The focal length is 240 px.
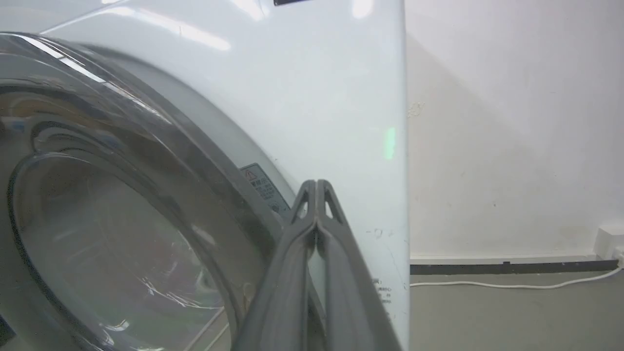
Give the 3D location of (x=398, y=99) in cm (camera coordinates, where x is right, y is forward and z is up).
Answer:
(5.2, 14.1, 4.4)

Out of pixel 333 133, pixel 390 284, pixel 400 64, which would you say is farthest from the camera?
pixel 390 284

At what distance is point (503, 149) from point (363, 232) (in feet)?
2.213

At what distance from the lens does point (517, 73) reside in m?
0.571

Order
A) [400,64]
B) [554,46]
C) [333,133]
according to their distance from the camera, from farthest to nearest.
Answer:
1. [554,46]
2. [333,133]
3. [400,64]

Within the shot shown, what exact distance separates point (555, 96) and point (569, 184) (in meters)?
0.252

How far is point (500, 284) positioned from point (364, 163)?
2.800 feet

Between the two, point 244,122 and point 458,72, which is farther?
point 458,72

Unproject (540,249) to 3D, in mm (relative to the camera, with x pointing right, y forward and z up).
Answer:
(706, 698, -232)

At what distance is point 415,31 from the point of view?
58.7cm

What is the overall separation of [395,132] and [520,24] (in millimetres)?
681

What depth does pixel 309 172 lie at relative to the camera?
0.170 meters

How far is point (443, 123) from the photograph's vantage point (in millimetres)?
641

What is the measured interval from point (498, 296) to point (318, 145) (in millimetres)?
848

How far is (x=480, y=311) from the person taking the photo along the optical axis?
0.648 meters

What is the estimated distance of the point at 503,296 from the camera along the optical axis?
0.674 meters

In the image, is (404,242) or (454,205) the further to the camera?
(454,205)

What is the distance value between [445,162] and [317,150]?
0.633 meters

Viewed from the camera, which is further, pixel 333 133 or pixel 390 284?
pixel 390 284

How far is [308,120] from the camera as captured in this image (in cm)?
16.0

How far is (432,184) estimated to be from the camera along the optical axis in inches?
27.49

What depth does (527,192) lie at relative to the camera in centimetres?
65.4

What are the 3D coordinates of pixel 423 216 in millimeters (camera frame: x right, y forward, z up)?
(350, 736, -134)
